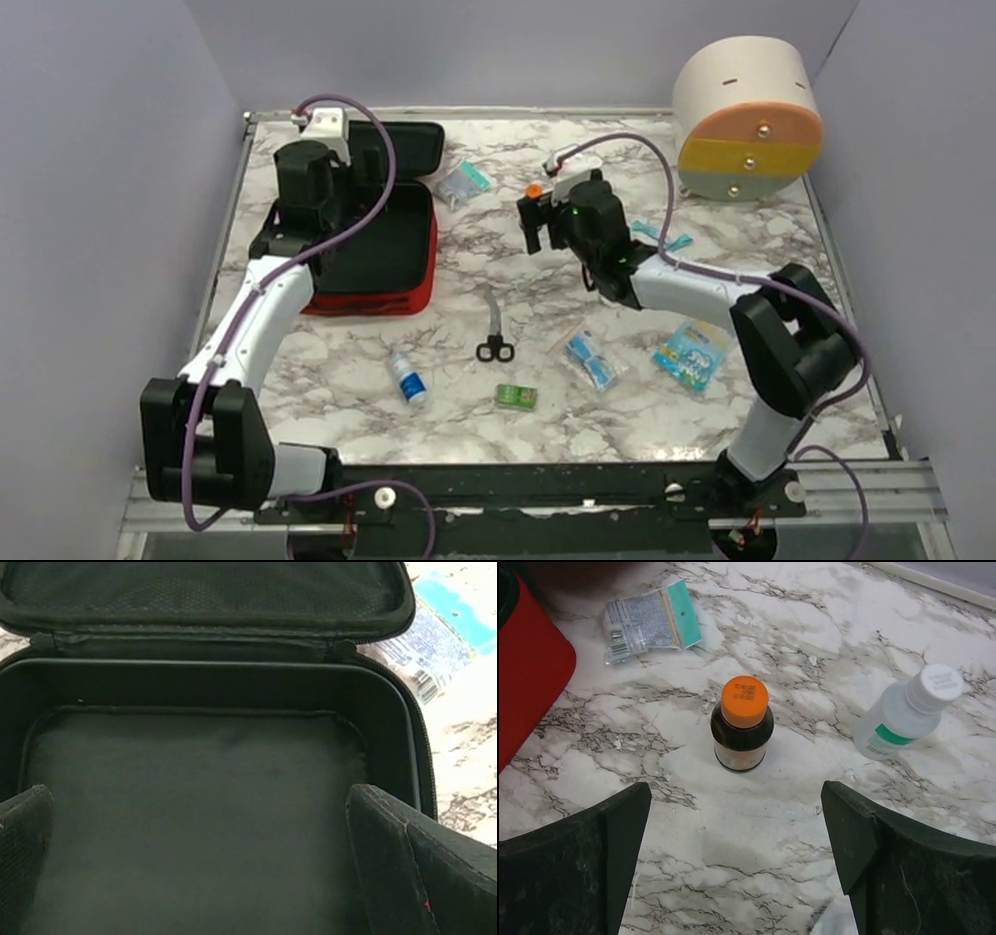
The offset in depth of the medicine kit at x=195, y=843 relative to the point at x=29, y=881 is 0.20 m.
The offset in depth of the point at x=257, y=712 relative to the point at x=183, y=587 is 0.06 m.
The depth of the point at x=319, y=695 is 0.33 m.
The depth of the point at x=191, y=689 is 0.32 m.
Measured in 3D, the distance from the medicine kit at x=195, y=843 to the point at x=29, y=881 is 0.21 m.
